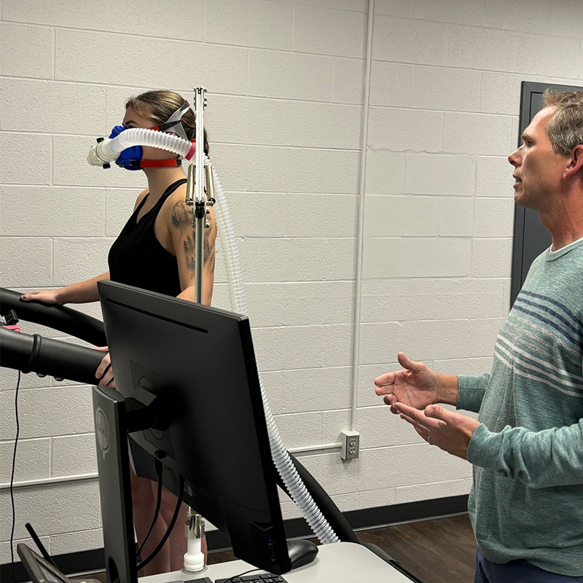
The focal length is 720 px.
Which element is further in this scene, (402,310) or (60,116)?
(402,310)

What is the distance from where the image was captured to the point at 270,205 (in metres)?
3.04

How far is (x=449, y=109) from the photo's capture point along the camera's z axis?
330 centimetres

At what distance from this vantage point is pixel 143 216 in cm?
222

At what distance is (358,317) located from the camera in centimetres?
323

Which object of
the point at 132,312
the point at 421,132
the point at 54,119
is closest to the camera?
the point at 132,312

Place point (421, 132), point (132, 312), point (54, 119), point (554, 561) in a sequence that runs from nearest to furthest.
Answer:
1. point (132, 312)
2. point (554, 561)
3. point (54, 119)
4. point (421, 132)

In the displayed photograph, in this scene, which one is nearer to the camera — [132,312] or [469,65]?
[132,312]

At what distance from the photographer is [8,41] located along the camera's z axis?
2.60 meters

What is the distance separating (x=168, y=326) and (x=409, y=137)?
2.48 metres

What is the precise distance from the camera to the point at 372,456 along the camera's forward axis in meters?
3.34

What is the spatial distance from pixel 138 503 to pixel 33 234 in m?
1.12

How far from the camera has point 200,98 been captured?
145 cm

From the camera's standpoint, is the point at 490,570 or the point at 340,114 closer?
the point at 490,570

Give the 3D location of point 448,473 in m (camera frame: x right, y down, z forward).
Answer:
(0.77, 0.89, 3.50)

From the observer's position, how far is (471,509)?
1570 mm

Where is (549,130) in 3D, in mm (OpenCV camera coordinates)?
(525, -329, 1458)

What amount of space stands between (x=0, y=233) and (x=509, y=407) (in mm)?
2020

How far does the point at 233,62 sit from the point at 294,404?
4.87 ft

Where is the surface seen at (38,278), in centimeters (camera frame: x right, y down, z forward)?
(-97, -5, 273)

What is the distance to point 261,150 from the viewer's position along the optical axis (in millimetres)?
3006

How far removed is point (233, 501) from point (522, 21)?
3.11m

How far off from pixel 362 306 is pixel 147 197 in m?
1.28
